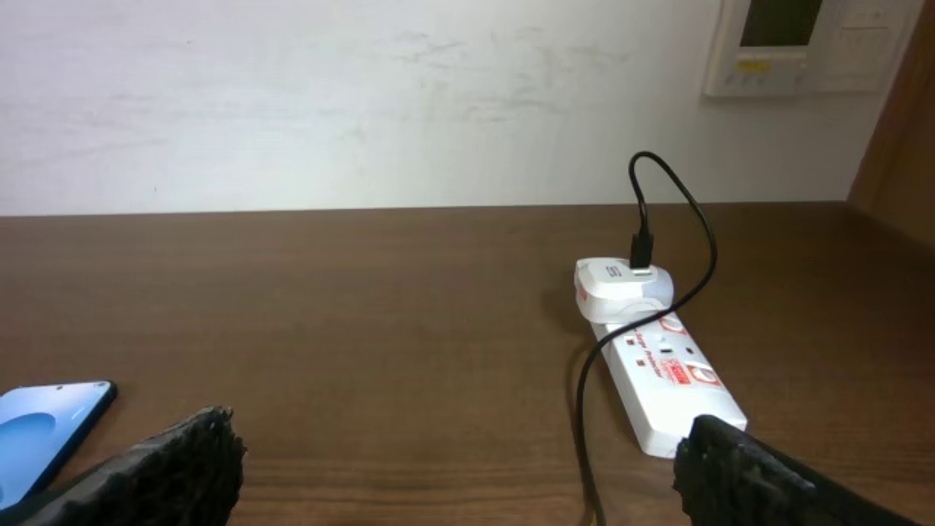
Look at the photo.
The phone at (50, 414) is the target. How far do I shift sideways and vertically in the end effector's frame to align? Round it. 11 inches to the left; 6 inches down
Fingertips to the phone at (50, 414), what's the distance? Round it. ~14 inches
